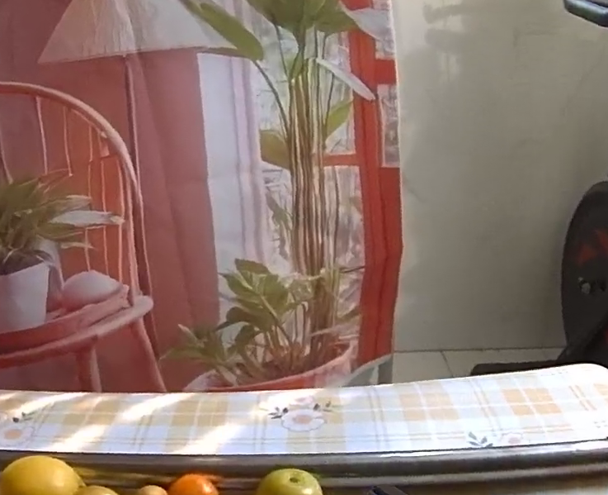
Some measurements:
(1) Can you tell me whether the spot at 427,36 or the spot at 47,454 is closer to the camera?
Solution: The spot at 47,454 is closer.
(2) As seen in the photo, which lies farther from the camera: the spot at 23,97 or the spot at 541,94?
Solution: The spot at 541,94 is the farther one.
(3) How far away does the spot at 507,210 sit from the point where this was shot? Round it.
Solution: It's about 1.4 metres away.
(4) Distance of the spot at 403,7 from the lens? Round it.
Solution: The depth is 1.3 metres.
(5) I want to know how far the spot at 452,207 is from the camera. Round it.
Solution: That's 1.4 metres.
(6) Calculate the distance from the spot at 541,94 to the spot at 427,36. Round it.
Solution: Around 0.3 metres.
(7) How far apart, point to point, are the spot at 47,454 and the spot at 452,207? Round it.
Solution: It comes to 1.2 metres.
